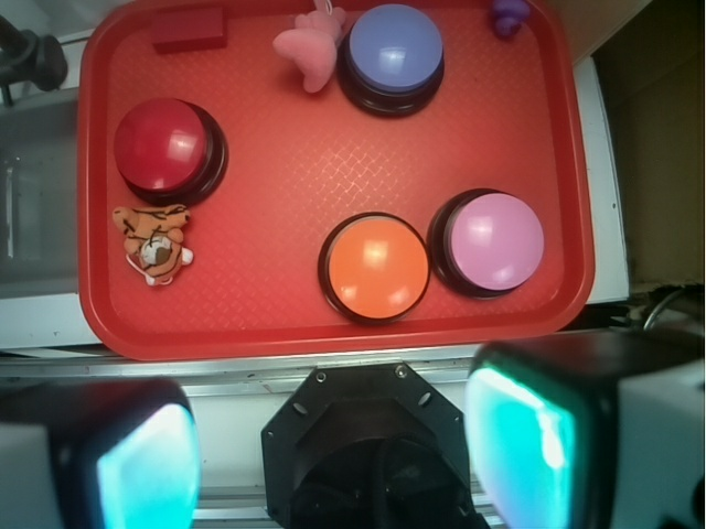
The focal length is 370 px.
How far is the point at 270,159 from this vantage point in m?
0.298

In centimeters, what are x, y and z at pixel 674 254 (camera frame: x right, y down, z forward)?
(27.8, -1.3, 27.3)

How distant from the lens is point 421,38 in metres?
0.274

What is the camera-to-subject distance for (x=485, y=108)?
30.2 cm

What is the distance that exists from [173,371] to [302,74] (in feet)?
0.879

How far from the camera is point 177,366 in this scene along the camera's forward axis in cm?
28.9

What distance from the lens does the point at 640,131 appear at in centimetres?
28.9

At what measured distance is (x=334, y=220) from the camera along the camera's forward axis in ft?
0.974

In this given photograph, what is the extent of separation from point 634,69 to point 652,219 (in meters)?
0.132

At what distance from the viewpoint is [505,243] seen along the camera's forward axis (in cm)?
26.2

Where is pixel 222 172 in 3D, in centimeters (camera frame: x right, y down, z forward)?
(-9.1, -7.9, 29.2)

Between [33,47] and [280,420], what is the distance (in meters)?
0.359

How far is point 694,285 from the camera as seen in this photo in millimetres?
265

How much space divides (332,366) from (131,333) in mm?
164

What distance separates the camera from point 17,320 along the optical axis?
0.291m

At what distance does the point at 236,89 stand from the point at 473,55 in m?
0.206

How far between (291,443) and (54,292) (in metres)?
0.234

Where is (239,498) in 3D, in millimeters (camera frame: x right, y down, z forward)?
(-77, 185, 284)
